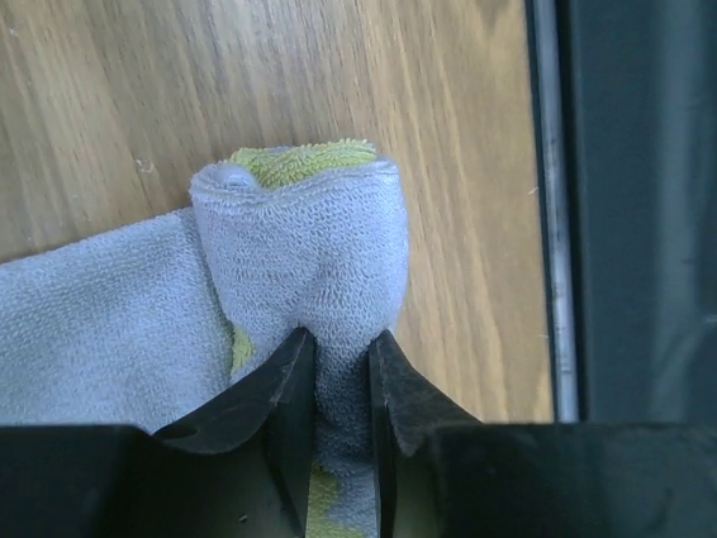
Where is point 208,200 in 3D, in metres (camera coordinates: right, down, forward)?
(-0.039, -0.018, 0.128)

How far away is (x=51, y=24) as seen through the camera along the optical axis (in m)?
0.128

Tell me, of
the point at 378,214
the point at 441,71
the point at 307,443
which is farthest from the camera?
the point at 441,71

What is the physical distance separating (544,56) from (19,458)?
201 millimetres

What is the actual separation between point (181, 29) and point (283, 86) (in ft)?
0.104

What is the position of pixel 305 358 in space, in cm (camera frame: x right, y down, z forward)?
(-1.2, 2.1, 11.7)

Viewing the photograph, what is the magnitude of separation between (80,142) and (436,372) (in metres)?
0.143

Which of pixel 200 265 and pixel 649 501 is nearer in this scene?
pixel 649 501

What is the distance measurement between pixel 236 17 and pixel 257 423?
0.120 m

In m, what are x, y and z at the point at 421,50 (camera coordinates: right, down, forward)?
(0.021, -0.073, 0.167)

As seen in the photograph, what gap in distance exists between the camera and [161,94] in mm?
141

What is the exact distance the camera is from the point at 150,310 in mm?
141

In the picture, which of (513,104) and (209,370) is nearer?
(209,370)

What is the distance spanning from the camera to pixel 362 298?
0.129 metres

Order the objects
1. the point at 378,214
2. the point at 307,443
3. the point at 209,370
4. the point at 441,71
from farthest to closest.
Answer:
the point at 441,71 → the point at 209,370 → the point at 378,214 → the point at 307,443

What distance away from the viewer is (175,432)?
2.85 inches

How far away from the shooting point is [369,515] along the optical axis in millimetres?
140

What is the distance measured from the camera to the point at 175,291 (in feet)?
0.470

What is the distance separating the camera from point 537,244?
20.1cm

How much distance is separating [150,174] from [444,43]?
105mm

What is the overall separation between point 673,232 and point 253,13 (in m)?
0.204

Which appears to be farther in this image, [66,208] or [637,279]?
[637,279]

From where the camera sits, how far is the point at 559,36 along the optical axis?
187 millimetres
